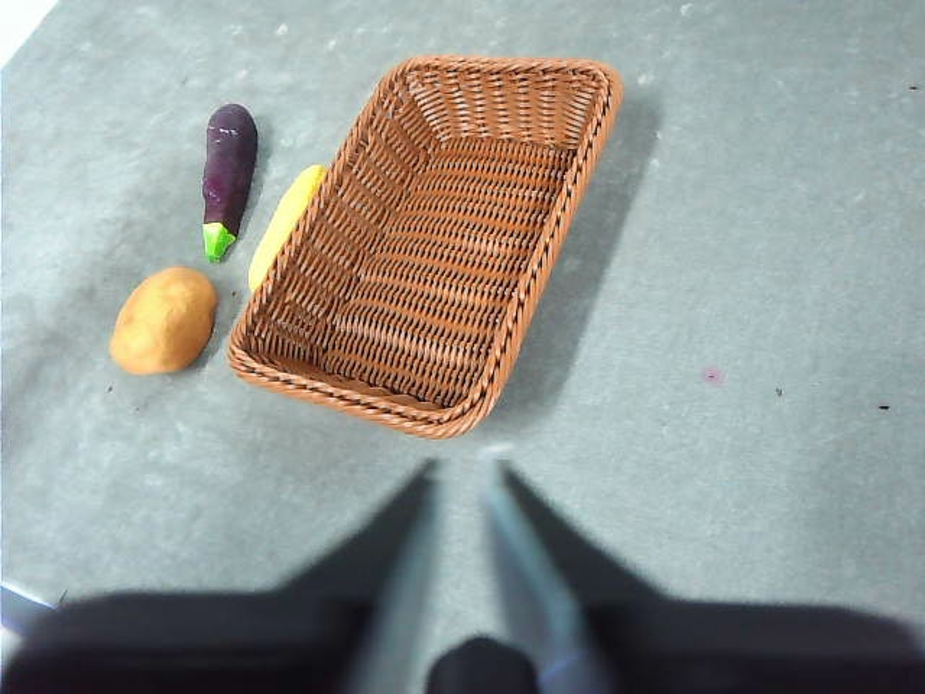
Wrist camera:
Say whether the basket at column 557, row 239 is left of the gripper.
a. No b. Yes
a

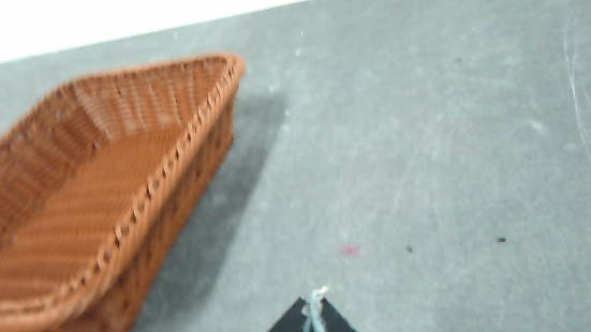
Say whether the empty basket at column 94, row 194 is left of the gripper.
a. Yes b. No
a

